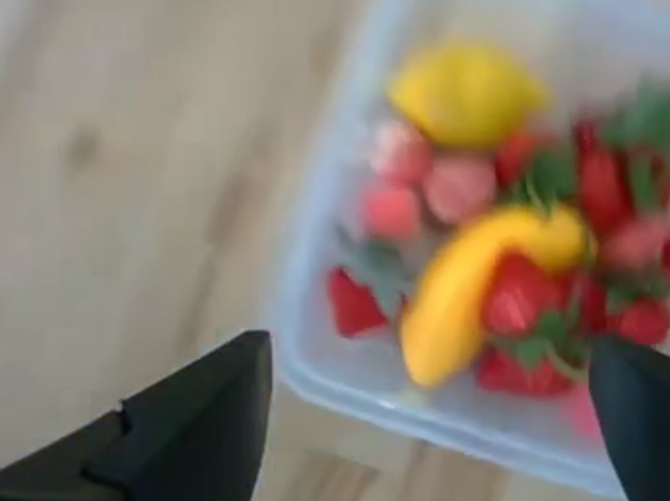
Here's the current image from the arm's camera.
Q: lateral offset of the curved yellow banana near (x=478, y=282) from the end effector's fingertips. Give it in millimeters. Right by 27 mm
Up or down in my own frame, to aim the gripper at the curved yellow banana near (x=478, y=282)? Down
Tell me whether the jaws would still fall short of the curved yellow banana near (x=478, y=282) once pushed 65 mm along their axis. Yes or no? Yes
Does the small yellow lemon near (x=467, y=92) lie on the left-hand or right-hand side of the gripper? Right
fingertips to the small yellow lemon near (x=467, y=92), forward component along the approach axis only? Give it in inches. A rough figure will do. 6 in
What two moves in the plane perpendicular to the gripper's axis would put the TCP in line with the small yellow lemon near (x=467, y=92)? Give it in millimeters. Right by 25 mm; up by 29 mm
